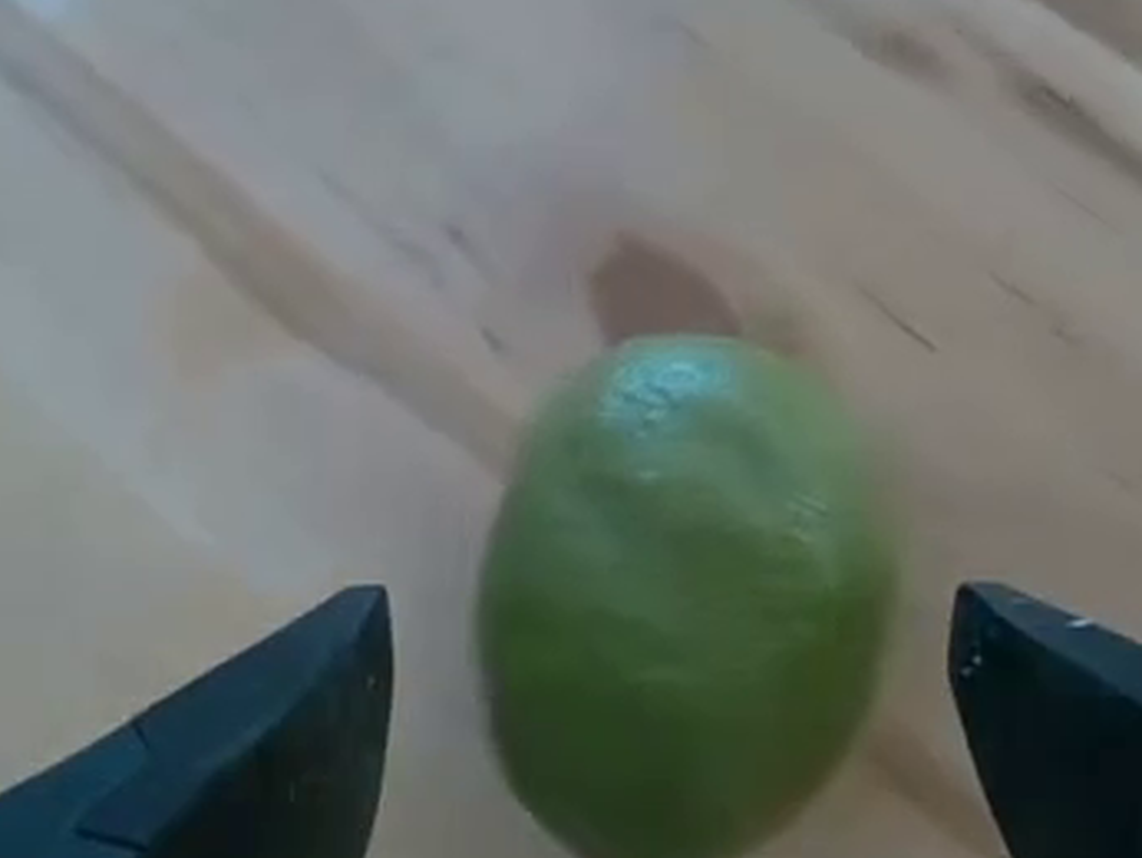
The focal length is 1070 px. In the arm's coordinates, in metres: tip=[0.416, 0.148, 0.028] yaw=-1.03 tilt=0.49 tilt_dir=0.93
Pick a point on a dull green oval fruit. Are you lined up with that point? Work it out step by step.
Dull green oval fruit: pixel (684, 605)
Spot straight below the gripper: (697, 626)
Error right in the image ≈ -0.001 m
Error up in the image ≈ 0.002 m
Image right, in the arm's axes = (cos(yaw), sin(yaw)) = (cos(-1.03), sin(-1.03)) = (0.515, -0.857)
Image up, in the arm's axes = (-sin(yaw), cos(yaw)) = (0.857, 0.515)
Move = error right × image right + error up × image up = -0.001 × (0.515, -0.857) + 0.002 × (0.857, 0.515) = (0.001, 0.002) m
Goal = tip + move = (0.416, 0.148) + (0.001, 0.002) = (0.417, 0.150) m
Distance to move = √(0.001² + 0.002²) = 0.002 m
Lined up (within 0.02 m)? 0.002 < 0.02, so yes
